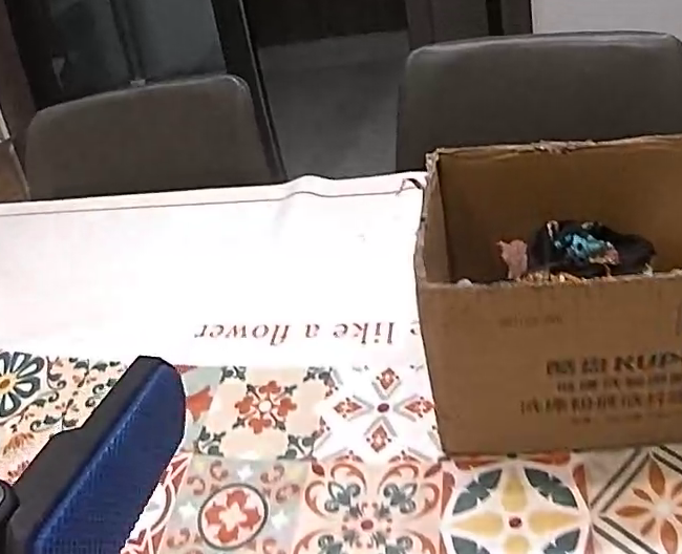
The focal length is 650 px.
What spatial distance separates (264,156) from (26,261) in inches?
13.11

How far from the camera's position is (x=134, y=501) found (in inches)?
3.98

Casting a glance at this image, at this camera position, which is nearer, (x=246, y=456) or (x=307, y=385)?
(x=246, y=456)

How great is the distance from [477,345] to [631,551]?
15.7cm

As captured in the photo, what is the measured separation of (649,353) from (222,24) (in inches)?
59.89

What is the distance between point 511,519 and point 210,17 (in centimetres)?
156.0

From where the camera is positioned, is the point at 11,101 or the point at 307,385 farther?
the point at 11,101

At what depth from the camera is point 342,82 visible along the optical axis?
294.1 centimetres

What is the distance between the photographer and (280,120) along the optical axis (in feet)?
8.885

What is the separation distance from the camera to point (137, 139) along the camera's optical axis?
0.824 m

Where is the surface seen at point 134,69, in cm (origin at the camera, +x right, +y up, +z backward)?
(-61.4, 57.3, -173.9)

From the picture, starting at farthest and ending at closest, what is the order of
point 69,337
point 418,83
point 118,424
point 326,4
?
point 326,4, point 418,83, point 69,337, point 118,424

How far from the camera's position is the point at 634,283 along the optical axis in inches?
11.59

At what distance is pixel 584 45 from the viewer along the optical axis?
0.694 meters

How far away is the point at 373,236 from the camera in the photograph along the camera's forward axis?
2.102 ft

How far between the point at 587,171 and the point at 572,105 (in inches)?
13.48

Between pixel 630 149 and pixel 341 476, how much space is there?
296mm

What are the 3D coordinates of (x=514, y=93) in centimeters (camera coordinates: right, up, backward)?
(20.5, 21.7, -72.8)

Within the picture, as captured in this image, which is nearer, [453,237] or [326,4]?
[453,237]

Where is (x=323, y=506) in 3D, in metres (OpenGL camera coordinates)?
(-0.015, -0.151, -0.407)

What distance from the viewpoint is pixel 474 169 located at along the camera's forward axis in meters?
0.432

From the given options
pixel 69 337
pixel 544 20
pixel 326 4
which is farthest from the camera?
pixel 326 4

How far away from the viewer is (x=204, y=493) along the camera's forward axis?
432 millimetres
